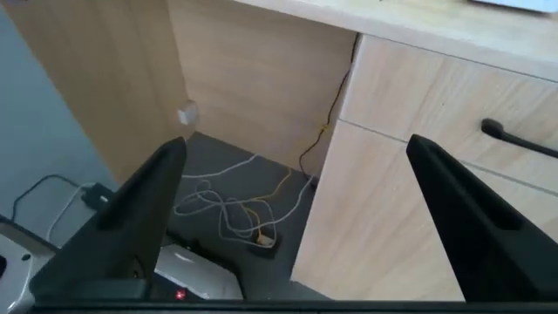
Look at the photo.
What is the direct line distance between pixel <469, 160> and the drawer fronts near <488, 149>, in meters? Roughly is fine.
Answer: Just about 0.03 m.
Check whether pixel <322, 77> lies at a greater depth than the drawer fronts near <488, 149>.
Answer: Yes.
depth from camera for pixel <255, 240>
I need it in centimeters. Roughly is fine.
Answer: Roughly 123 cm.
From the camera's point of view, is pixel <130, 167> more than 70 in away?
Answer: No.
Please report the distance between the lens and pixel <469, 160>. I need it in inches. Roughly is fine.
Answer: It's roughly 15 in from the lens.
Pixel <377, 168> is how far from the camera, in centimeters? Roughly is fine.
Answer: Roughly 45 cm.
